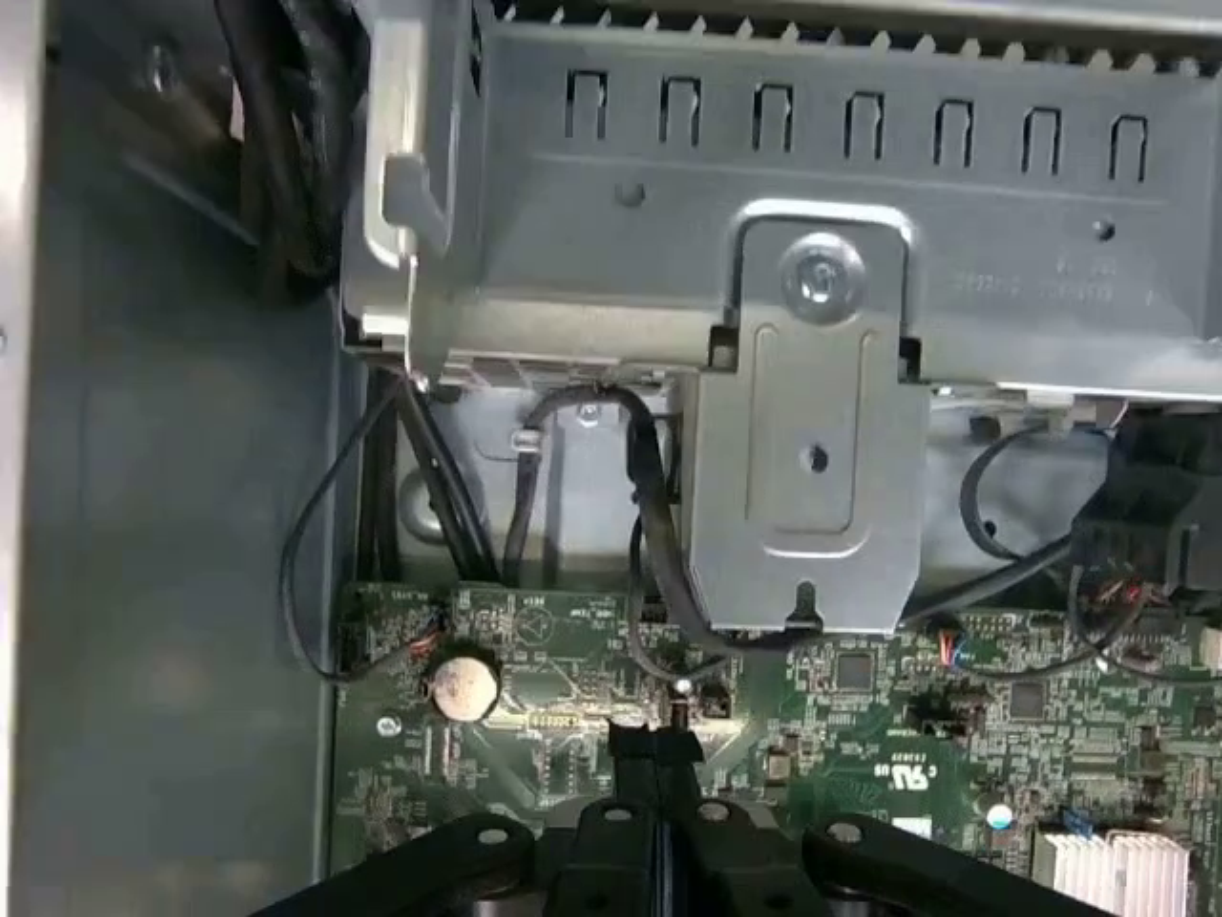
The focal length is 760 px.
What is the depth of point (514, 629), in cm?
24.0
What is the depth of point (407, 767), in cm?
23.9
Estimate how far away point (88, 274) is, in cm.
10.2
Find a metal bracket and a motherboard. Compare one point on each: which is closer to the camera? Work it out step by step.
Metal bracket: at (808, 457), depth ≈ 15.8 cm
Motherboard: at (846, 725), depth ≈ 24.5 cm
Comparison: 15.8 < 24.5
Closer to the camera: metal bracket
